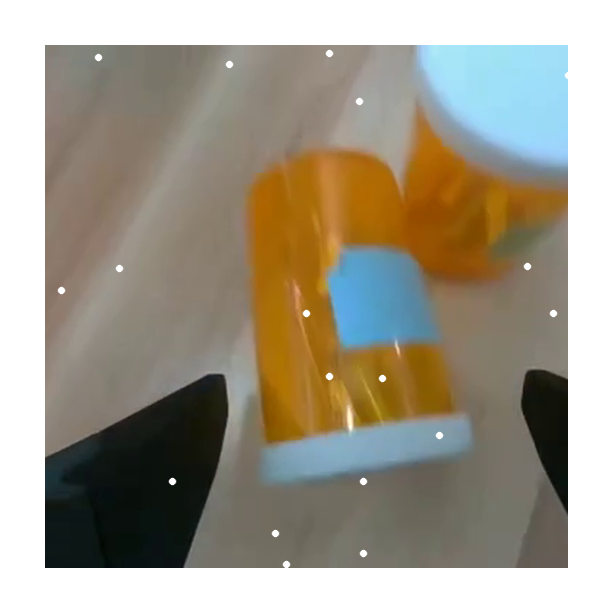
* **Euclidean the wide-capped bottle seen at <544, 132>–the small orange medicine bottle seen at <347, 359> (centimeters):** 4.9
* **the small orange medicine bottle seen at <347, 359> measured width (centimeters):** 3.7
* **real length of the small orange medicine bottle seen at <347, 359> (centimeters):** 6.6
